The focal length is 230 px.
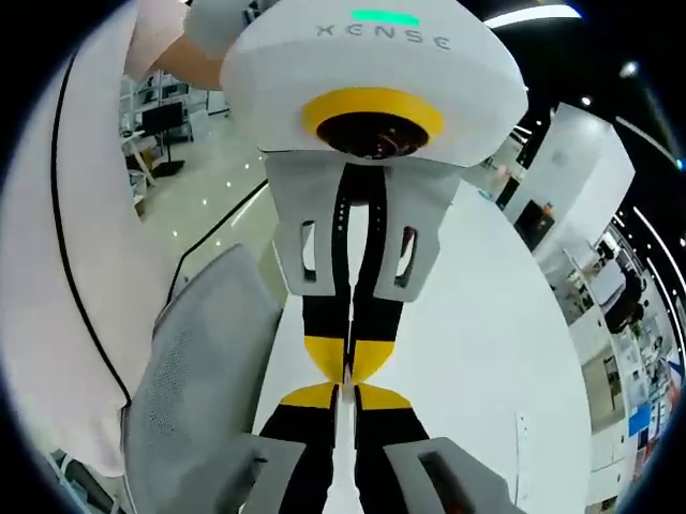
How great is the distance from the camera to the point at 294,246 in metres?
0.099

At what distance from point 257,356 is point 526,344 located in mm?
735

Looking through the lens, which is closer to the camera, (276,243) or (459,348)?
(276,243)

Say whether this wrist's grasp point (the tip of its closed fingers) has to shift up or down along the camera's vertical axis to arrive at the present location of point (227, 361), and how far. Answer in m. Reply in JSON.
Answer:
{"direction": "down", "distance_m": 0.074}

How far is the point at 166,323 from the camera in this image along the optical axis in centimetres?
20.9

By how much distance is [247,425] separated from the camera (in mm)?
282

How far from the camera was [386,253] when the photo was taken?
95 mm

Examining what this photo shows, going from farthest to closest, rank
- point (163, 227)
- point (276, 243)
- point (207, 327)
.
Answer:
point (163, 227)
point (207, 327)
point (276, 243)

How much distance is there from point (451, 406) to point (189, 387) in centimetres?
45.0

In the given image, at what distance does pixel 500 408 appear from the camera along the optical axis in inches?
14.23

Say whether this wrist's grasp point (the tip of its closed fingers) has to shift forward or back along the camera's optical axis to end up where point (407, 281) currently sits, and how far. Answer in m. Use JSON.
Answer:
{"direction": "back", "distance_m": 0.028}

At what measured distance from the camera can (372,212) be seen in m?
0.099

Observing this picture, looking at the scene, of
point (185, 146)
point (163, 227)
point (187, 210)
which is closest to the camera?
point (163, 227)

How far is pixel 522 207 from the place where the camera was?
2162mm

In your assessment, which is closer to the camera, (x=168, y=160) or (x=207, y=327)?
(x=207, y=327)

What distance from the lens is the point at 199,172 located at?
7.644 ft

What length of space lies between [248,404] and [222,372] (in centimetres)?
7.5

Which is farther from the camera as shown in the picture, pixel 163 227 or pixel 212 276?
pixel 163 227

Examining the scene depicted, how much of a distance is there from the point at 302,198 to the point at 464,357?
1.657 feet

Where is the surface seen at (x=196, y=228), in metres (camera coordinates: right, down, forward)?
(-1.360, -0.442, 1.742)

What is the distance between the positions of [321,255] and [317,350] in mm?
51

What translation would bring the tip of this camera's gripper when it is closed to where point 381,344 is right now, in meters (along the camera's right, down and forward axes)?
(0.007, -0.021, -0.017)

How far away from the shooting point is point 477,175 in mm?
4348

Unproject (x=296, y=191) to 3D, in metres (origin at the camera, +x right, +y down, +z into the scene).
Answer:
(-0.020, -0.036, 0.088)

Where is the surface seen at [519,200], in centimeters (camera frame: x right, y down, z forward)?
(235.5, -101.9, 224.6)

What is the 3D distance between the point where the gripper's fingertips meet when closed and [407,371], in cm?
31.6

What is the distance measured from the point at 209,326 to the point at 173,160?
3769mm
